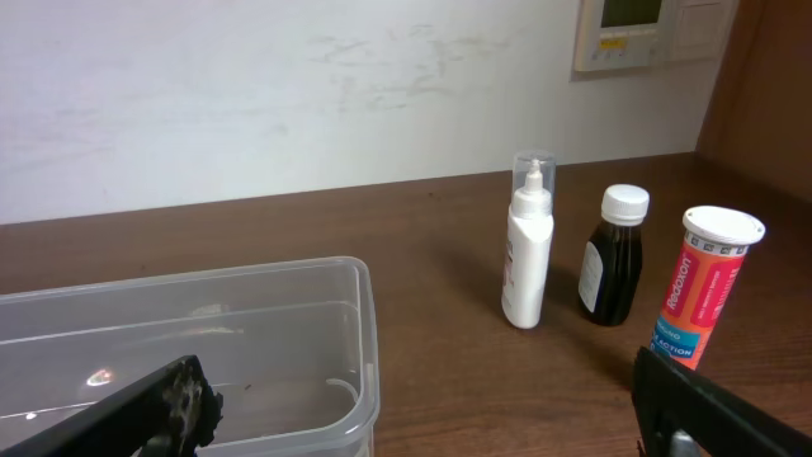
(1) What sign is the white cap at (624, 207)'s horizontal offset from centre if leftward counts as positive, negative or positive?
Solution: negative
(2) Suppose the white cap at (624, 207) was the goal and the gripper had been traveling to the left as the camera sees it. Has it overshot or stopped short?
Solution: overshot
